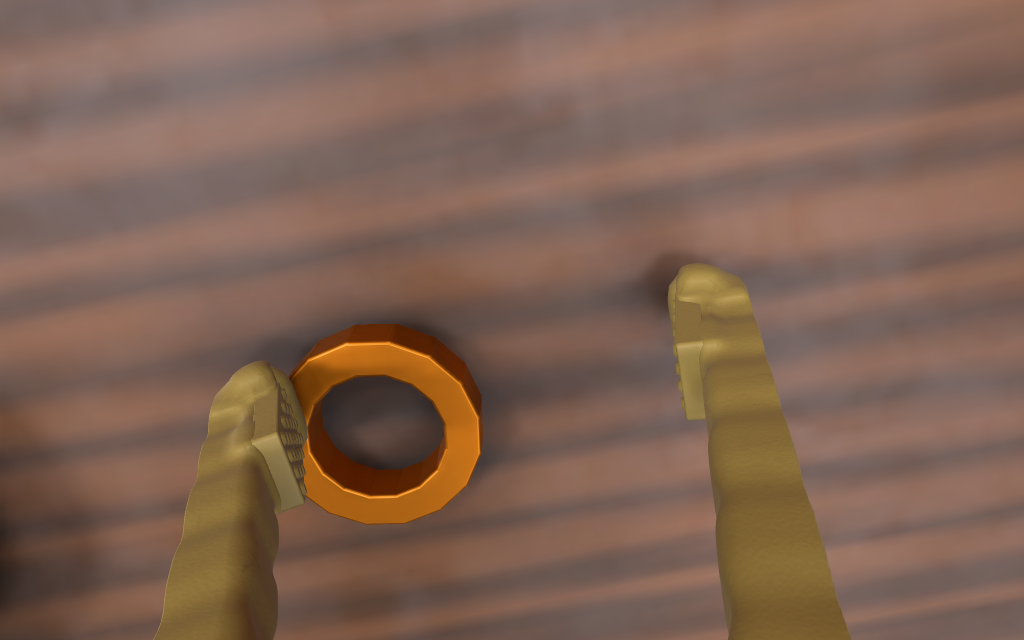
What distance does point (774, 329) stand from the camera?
0.608 ft

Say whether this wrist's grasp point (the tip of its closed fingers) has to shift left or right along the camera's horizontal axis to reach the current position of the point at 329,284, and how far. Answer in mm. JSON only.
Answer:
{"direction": "left", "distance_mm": 41}

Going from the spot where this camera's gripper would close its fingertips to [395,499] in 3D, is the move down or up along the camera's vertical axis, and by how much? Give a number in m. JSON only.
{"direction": "down", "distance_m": 0.041}

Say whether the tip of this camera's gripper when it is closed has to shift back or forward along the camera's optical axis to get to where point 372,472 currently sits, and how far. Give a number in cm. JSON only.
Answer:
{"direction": "forward", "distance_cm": 2.1}

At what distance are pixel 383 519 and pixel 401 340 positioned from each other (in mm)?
54

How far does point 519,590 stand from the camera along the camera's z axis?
0.703 feet

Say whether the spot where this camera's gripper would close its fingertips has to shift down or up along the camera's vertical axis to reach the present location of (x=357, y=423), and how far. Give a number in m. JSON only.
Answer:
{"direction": "down", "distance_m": 0.021}

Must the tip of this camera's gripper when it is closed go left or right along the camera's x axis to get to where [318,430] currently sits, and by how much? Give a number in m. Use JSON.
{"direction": "left", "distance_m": 0.047}

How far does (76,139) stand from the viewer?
0.163 metres

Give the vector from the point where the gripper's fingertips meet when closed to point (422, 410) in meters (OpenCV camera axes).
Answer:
(-0.018, 0.017, 0.018)

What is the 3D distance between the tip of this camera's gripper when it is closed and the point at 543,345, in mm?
20

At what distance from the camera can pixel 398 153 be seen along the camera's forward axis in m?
0.166

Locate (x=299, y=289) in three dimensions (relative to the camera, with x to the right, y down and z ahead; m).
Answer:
(-0.057, -0.008, 0.178)

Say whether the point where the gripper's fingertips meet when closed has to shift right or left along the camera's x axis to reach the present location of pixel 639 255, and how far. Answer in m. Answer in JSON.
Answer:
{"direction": "right", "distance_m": 0.042}

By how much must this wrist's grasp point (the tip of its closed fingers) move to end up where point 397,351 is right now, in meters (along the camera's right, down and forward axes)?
(-0.022, -0.001, -0.004)

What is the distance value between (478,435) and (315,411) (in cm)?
4.5

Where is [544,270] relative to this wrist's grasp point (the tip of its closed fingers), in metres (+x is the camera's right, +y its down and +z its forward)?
(0.016, -0.023, 0.005)

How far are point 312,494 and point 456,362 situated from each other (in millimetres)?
55

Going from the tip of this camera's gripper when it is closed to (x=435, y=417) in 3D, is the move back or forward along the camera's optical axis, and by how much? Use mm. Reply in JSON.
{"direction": "forward", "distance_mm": 19}

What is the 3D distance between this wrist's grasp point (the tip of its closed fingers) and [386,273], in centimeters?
3.4
